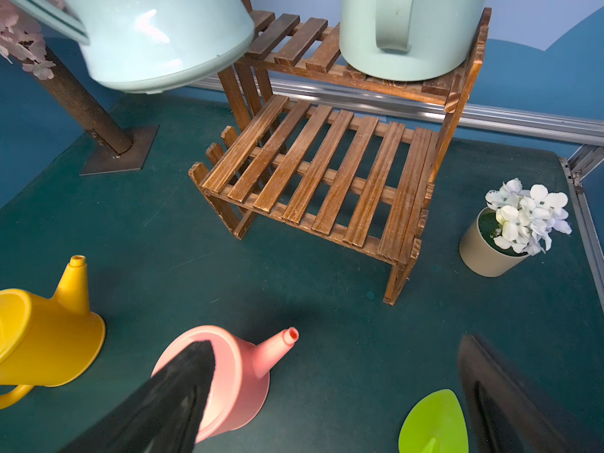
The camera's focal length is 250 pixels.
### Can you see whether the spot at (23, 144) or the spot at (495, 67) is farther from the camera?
The spot at (23, 144)

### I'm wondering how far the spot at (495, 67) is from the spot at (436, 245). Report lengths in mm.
323 mm

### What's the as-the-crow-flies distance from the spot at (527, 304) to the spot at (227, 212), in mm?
503 mm

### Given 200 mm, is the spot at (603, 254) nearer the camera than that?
No

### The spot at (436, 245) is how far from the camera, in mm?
438 mm

